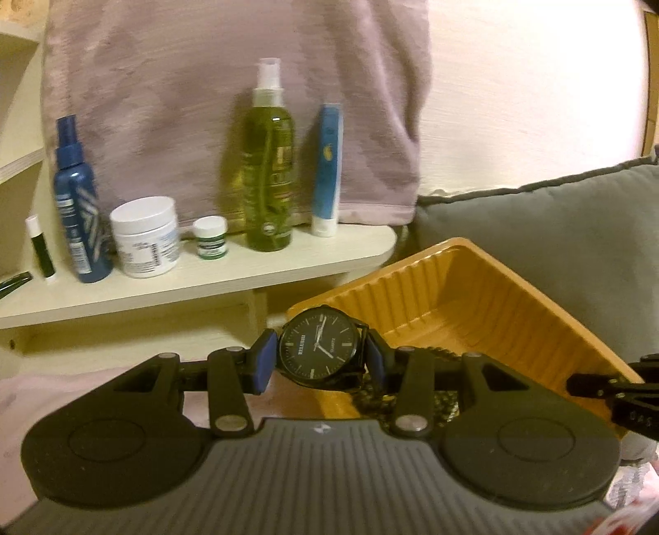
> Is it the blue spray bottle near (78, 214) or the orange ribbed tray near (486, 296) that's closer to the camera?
The blue spray bottle
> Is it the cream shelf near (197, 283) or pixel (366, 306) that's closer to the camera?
The cream shelf near (197, 283)
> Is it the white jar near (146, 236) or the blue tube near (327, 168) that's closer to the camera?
The white jar
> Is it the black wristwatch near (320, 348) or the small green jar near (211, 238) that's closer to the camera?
The black wristwatch
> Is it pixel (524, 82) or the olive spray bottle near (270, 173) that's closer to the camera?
The olive spray bottle near (270, 173)
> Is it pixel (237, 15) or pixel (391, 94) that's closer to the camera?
Pixel (237, 15)
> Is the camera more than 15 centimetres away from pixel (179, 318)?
Yes
